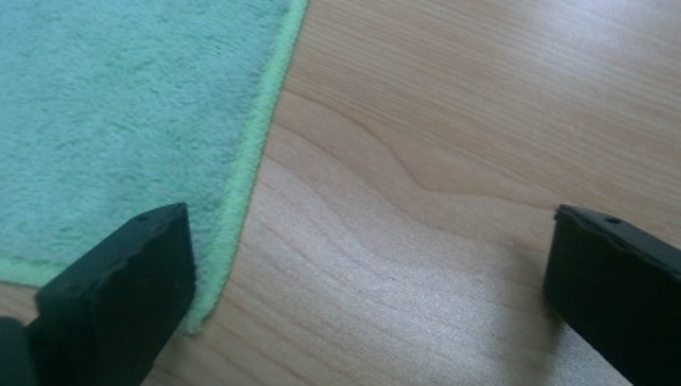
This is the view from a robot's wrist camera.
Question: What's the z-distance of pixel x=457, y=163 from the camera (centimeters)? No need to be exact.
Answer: It's 12 centimeters away.

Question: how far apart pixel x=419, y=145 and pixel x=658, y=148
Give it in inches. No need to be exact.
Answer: Best guess: 3 inches.

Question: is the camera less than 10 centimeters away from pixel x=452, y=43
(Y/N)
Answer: N

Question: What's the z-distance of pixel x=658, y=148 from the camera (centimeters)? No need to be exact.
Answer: Looks like 12 centimeters.

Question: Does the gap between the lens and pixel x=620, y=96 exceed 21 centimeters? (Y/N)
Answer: N

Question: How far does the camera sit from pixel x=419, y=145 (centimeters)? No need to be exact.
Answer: Roughly 12 centimeters from the viewpoint.

